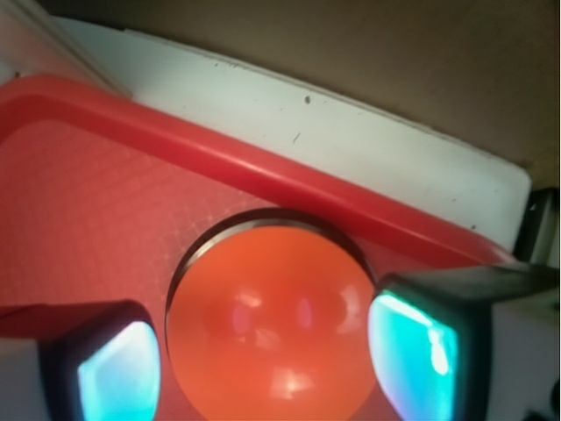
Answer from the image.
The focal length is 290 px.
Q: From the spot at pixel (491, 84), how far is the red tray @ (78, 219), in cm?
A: 18.4 cm
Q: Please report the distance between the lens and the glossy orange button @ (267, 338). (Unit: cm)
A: 8.9 cm
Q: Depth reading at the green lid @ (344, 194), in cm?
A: I don't see any green lid in this image.
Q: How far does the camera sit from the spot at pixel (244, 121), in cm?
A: 14.0 cm
